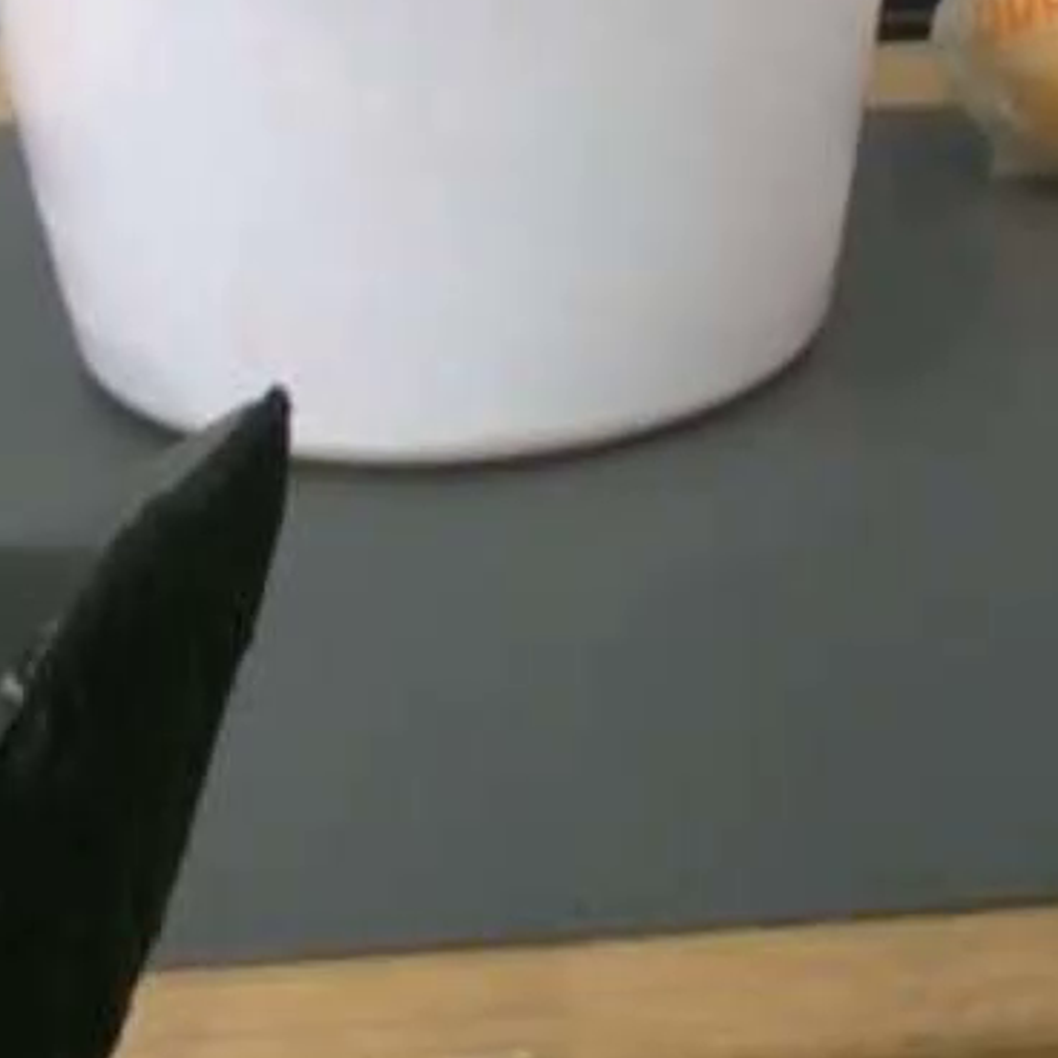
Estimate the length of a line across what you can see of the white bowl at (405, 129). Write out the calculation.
Physical size ≈ 17.3 cm
Edges: (26, 154), (861, 100)
Apparent size = √((861 − 26)² + (154 − 100)²) = 837 px
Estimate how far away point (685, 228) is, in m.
0.275
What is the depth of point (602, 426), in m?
0.285
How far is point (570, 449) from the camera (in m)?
0.289
